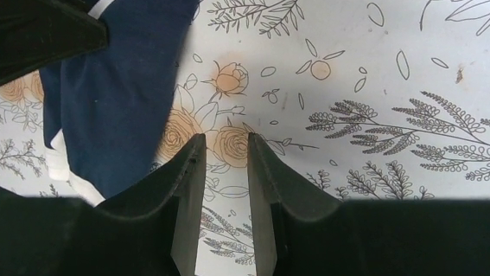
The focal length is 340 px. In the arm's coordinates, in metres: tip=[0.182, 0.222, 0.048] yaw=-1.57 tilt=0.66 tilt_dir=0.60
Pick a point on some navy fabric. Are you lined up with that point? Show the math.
Navy fabric: pixel (109, 98)
Spot straight below the gripper: (254, 113)
Error right in the picture ≈ -0.081 m
Error up in the picture ≈ 0.004 m
Picture right, in the arm's axes = (cos(yaw), sin(yaw)) = (cos(-1.57), sin(-1.57)) = (0.001, -1.000)
Picture up, in the arm's axes = (-sin(yaw), cos(yaw)) = (1.000, 0.001)
Move = error right · picture right + error up · picture up = -0.081 · (0.001, -1.000) + 0.004 · (1.000, 0.001) = (0.004, 0.081) m
New position = tip + move = (0.182, 0.222) + (0.004, 0.081) = (0.186, 0.303) m
Distance to move = √(0.004² + 0.081²) = 0.081 m
Lined up (within 0.02 m)? 0.081 ≥ 0.02, so no
